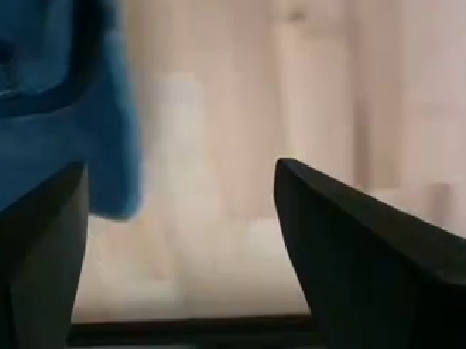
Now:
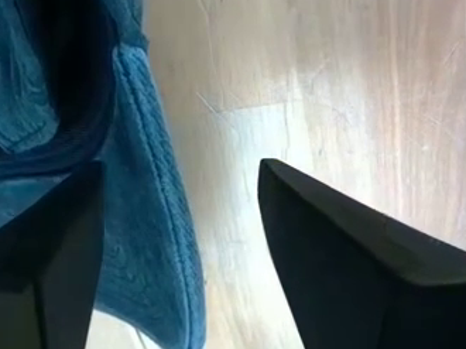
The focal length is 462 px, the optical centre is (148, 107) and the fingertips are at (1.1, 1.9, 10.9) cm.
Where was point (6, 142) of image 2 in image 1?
[28, 90]
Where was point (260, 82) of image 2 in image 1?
[172, 58]
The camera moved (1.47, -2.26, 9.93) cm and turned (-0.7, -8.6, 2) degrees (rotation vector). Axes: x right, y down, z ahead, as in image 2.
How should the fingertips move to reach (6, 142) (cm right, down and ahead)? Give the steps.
In image 1: (28, 90)
Lens distortion: small
Without the rotation = (28, 90) rotated by (0.7, 8.6, -2) degrees = (99, 88)
Shift in x = 99 − 6 = 93 px
Pixels from centre = 99 − 148 = -49 px
Depth = (focal length × move right − pixels from centre × move ahead) / shift = (462 × 1.47 − (-49) × 9.93) / 93 = (679.14 − (-486.57)) / 93 = 1165.71 / 93 = 12.5 cm
Right of the camera = (x − centre x) × depth / focal length = (6 − 148) × 12.5 / 462 = -3.8 cm
Down from the camera = (y − centre y) × depth / focal length = (142 − 107) × 12.5 / 462 = 0.9 cm
Offset = (right, down, depth) − fingertips = (-3.8, 0.9, 12.5) − (1.1, 1.9, 10.9) = (-4.9, -1.0, 1.6) cm
Between the fingers? no
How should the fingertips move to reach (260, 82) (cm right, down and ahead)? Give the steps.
In image 1: (172, 58)
Lens distortion: small
Without the rotation = (172, 58) rotated by (0.7, 8.6, -2) degrees = (241, 49)
Shift in y = 49 − 82 = -33 px
Pixels from centre = 49 − 107 = -58 px
Depth = (focal length × move down − pixels from centre × move ahead) / shift = (462 × (-2.26) − (-58) × 9.93) / (-33) = (-1044.12 − (-575.94)) / (-33) = -468.18 / (-33) = 14.2 cm
Right of the camera = (x − centre x) × depth / focal length = (260 − 148) × 14.2 / 462 = 3.4 cm
Down from the camera = (y − centre y) × depth / focal length = (82 − 107) × 14.2 / 462 = -0.8 cm
Offset = (right, down, depth) − fingertips = (3.4, -0.8, 14.2) − (1.1, 1.9, 10.9) = (2.3, -2.7, 3.3) cm
Between the fingers? no
